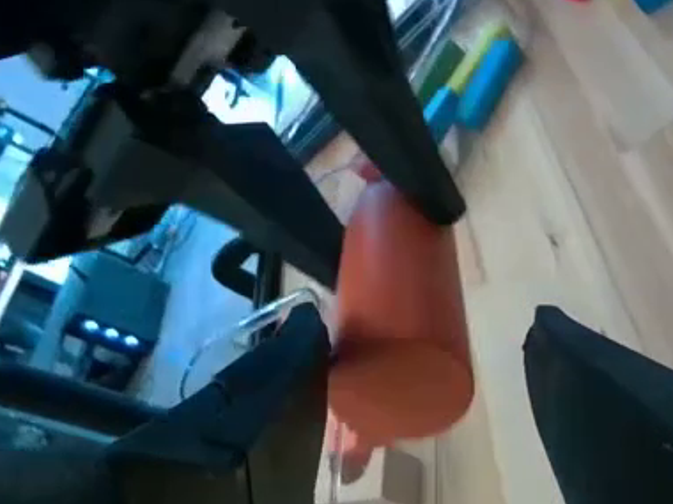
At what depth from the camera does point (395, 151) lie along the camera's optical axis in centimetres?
13.5

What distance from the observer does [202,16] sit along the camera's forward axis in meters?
0.155

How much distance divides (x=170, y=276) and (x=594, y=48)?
11.993ft

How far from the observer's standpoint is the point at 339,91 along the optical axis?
134mm

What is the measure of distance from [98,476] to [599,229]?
335mm

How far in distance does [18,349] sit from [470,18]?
3315mm

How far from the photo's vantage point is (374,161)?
13.8 cm

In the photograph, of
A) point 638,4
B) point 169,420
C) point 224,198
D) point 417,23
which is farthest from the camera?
point 417,23

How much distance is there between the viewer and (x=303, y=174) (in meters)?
0.183

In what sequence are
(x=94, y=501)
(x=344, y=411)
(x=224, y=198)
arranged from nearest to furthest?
1. (x=94, y=501)
2. (x=344, y=411)
3. (x=224, y=198)

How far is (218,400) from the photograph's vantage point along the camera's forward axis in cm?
7.0

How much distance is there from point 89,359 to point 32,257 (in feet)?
11.349

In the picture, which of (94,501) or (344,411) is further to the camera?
(344,411)

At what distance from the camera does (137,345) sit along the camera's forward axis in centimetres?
339.8

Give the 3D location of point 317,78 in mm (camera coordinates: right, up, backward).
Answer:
(-4, 41, -135)

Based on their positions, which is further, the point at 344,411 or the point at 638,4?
the point at 638,4

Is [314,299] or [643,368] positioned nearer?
[643,368]

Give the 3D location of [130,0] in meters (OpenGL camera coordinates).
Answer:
(-0.052, 0.063, -0.145)

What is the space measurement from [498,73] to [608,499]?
424 millimetres

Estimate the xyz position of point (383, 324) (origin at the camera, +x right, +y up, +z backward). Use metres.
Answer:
(0.009, -0.014, -0.109)

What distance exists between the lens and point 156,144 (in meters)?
0.153

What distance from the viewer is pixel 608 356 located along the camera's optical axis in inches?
3.16

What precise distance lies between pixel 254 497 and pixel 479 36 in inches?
19.89
